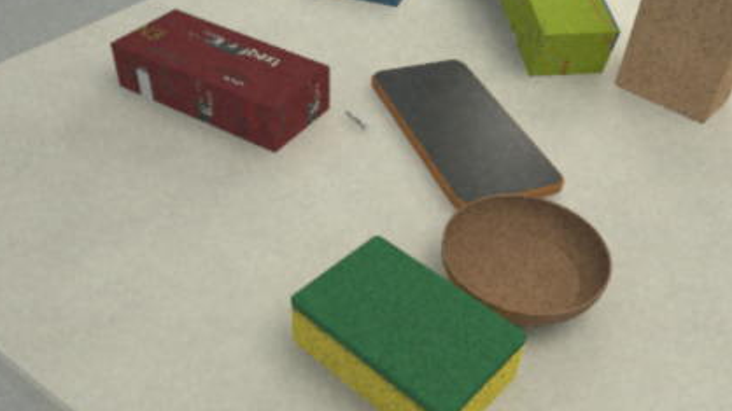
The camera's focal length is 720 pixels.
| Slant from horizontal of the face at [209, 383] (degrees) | 0 |
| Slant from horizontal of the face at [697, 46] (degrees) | 90 |
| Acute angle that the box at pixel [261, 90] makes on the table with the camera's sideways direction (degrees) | 32 |
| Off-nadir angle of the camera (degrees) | 48 |
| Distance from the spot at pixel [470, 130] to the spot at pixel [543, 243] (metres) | 0.11 |
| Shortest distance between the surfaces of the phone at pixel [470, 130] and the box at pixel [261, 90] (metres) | 0.04 |
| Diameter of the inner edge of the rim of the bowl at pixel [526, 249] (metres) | 0.08 |
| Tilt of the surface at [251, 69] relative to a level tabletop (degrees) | 0 |
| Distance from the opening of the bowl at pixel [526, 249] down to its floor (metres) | 0.02 |
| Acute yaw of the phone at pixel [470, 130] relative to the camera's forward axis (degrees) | 22 |
